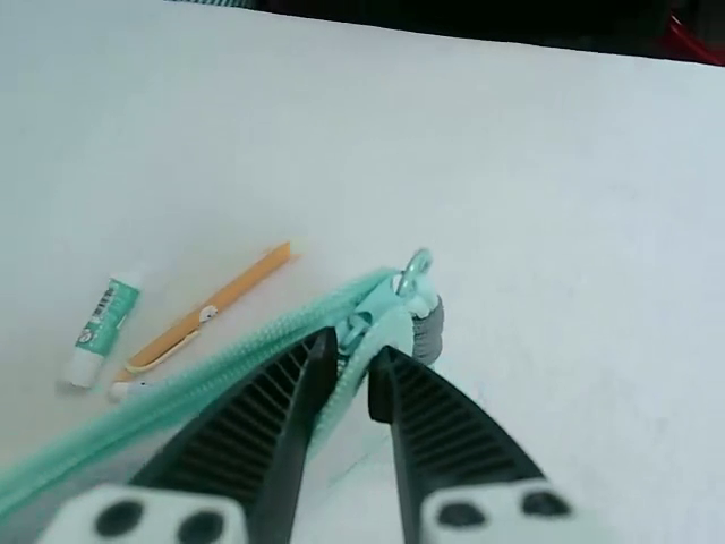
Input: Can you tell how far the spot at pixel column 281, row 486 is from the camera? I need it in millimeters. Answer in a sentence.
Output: The spot at pixel column 281, row 486 appears at a camera distance of 94 mm.
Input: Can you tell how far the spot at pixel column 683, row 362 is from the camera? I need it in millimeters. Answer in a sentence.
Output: The spot at pixel column 683, row 362 appears at a camera distance of 321 mm.
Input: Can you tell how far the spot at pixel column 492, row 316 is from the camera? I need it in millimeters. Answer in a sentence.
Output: The spot at pixel column 492, row 316 appears at a camera distance of 332 mm.
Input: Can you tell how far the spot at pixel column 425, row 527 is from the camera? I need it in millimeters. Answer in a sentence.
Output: The spot at pixel column 425, row 527 appears at a camera distance of 74 mm.
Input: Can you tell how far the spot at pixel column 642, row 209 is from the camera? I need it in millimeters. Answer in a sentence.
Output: The spot at pixel column 642, row 209 appears at a camera distance of 355 mm.
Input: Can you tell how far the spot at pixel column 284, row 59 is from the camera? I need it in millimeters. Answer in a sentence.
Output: The spot at pixel column 284, row 59 appears at a camera distance of 414 mm.
